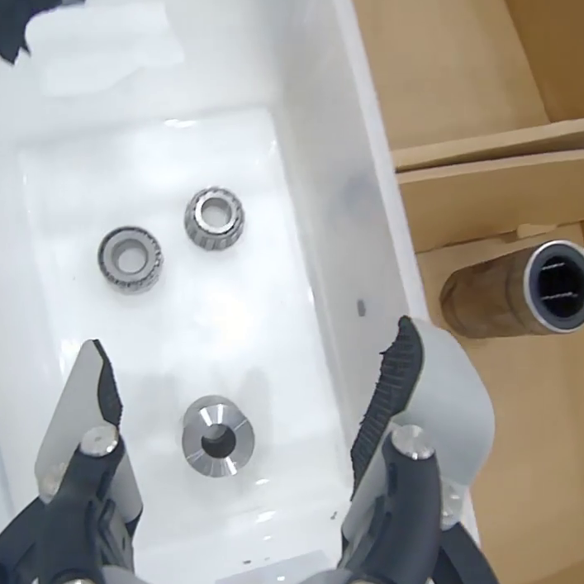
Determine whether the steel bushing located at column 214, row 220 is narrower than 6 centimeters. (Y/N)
Y
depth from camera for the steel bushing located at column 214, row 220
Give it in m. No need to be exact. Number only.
0.25
